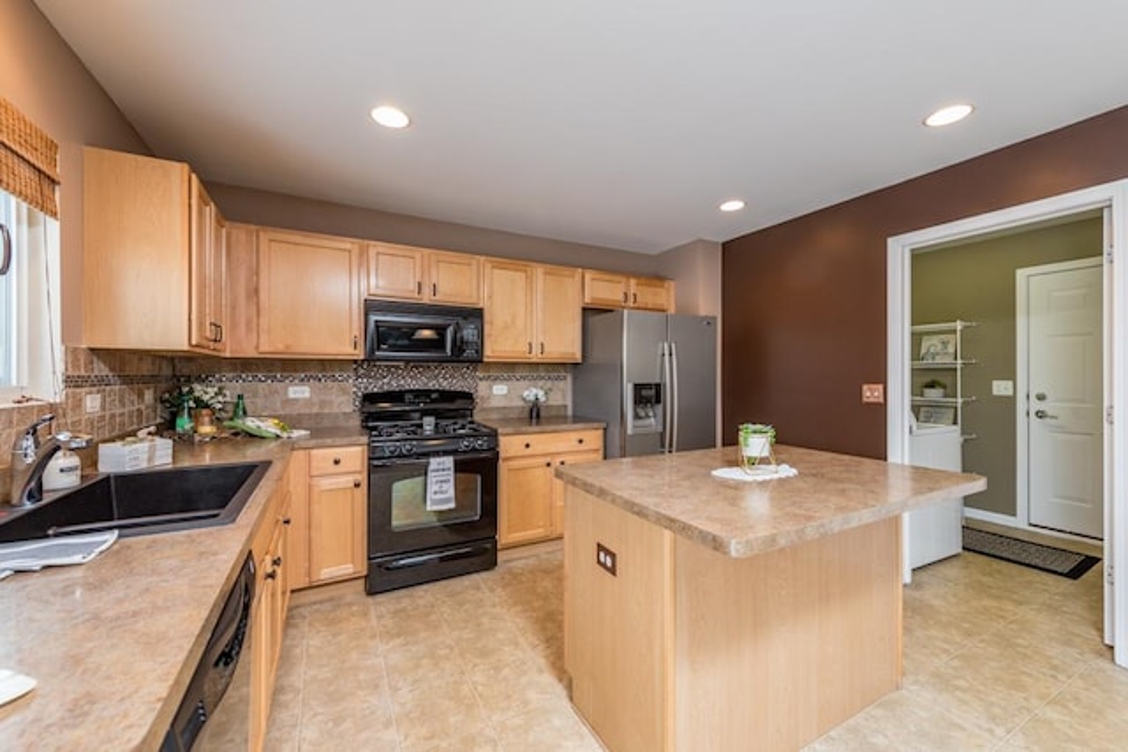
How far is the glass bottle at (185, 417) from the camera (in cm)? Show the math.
Endpoints: (184, 399), (184, 435)
Physical size ≈ 19.1 cm
Size in pixels = 435 - 399 = 36 px
Focal length ≈ 470 px
Distance = focal length · physical size / size in pixels = 470 · 19.1 / 36 = 249.4 cm
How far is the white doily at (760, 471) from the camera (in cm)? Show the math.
Endpoints: (712, 475), (797, 471)
Physical size ≈ 31.2 cm
Size in pixels = √((797 - 712)² + (475 - 471)²) = 85 px
Distance = focal length · physical size / size in pixels = 470 · 31.2 / 85 = 172.5 cm
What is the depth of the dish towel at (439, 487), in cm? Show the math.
Endpoints: (439, 456), (441, 511)
Physical size ≈ 33.0 cm
Size in pixels = √((441 - 439)² + (511 - 456)²) = 55 px
Distance = focal length · physical size / size in pixels = 470 · 33.0 / 55 = 282.0 cm
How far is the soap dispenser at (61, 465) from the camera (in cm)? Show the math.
Endpoints: (66, 431), (60, 491)
Physical size ≈ 18.6 cm
Size in pixels = √((66 - 60)² + (491 - 431)²) = 60 px
Distance = focal length · physical size / size in pixels = 470 · 18.6 / 60 = 145.7 cm
